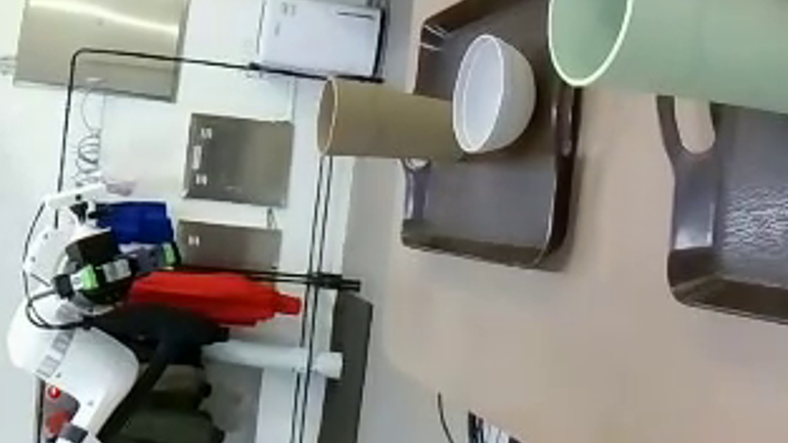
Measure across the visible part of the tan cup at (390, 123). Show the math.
True size ≈ 7.4 cm
Edge pixels: (388, 157), (393, 89)
Size in pixels = √((393 - 388)² + (157 - 89)²) = 68 px
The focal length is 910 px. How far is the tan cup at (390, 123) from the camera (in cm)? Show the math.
Depth = focal length · true size / size in pixels = 910 · 7.4 / 68 = 99.0 cm
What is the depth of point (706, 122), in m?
0.58
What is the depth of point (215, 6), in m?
4.77
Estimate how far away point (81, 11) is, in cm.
462.6
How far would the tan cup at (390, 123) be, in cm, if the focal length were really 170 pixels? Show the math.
Depth = focal length · true size / size in pixels = 170 · 7.4 / 68 = 18.5 cm
